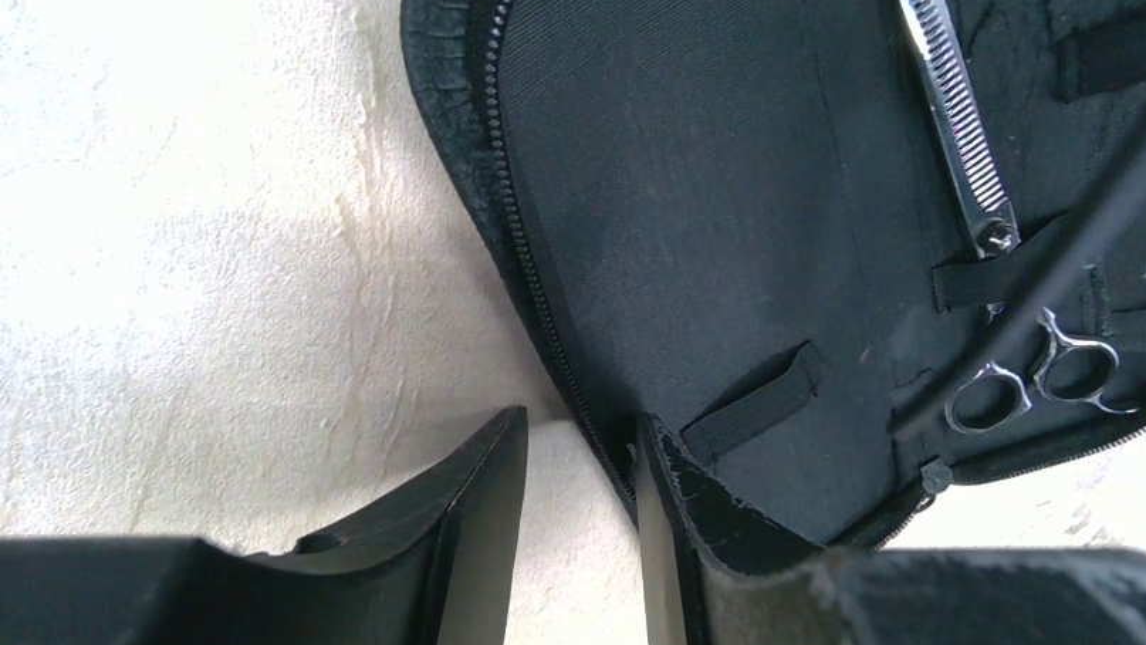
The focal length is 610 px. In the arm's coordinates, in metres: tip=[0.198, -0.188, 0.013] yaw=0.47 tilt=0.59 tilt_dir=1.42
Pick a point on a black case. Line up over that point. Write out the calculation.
Black case: at (679, 122)
Where the gripper would land: (578, 423)
Gap right in the picture ≈ 0.024 m
Gap up in the picture ≈ 0.069 m
Picture right, in the arm's axes = (cos(yaw), sin(yaw)) = (cos(0.47), sin(0.47)) = (0.892, 0.453)
Picture up, in the arm's axes = (-sin(yaw), cos(yaw)) = (-0.453, 0.892)
Move = gap right * picture right + gap up * picture up = 0.024 * (0.892, 0.453) + 0.069 * (-0.453, 0.892) = (-0.010, 0.072) m
New position = tip + move = (0.198, -0.188) + (-0.010, 0.072) = (0.188, -0.116) m
Length of the move = sqrt((-0.010)^2 + 0.072^2) = 0.073 m
Lined up to begin with (within 0.02 m)? 0.073 >= 0.02, so no
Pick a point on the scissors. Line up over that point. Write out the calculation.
Scissors: at (989, 218)
Where the gripper would land: (578, 423)
Gap right in the picture ≈ 0.119 m
Gap up in the picture ≈ 0.044 m
Picture right, in the arm's axes = (cos(yaw), sin(yaw)) = (cos(0.47), sin(0.47)) = (0.892, 0.453)
Picture up, in the arm's axes = (-sin(yaw), cos(yaw)) = (-0.453, 0.892)
Move = gap right * picture right + gap up * picture up = 0.119 * (0.892, 0.453) + 0.044 * (-0.453, 0.892) = (0.086, 0.093) m
New position = tip + move = (0.198, -0.188) + (0.086, 0.093) = (0.284, -0.095) m
Length of the move = sqrt(0.086^2 + 0.093^2) = 0.127 m
Lined up to begin with (within 0.02 m)? 0.127 >= 0.02, so no
